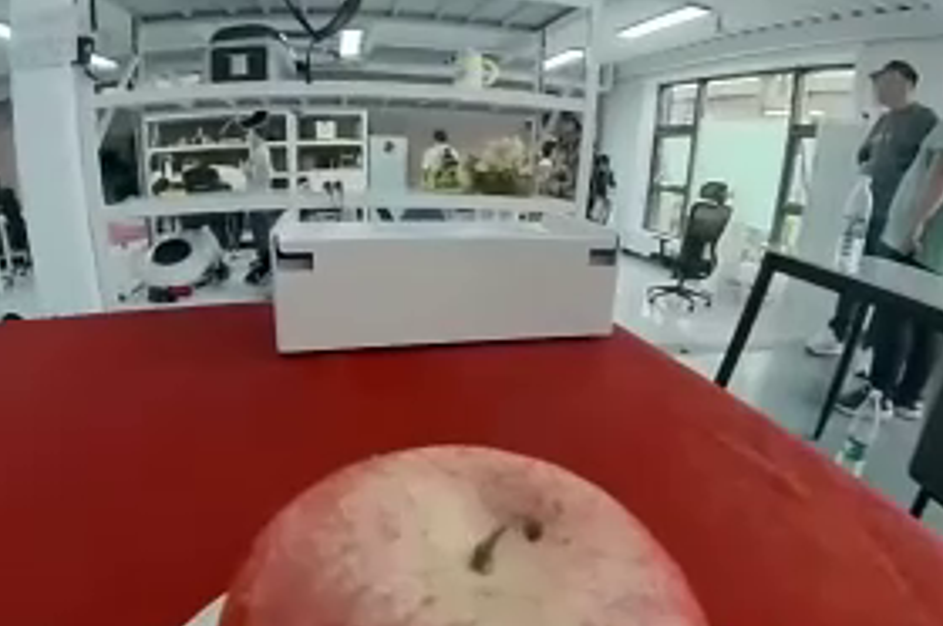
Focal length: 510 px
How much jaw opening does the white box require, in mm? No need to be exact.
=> About 84 mm
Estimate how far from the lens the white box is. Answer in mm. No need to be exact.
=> About 323 mm
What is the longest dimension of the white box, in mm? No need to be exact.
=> About 241 mm
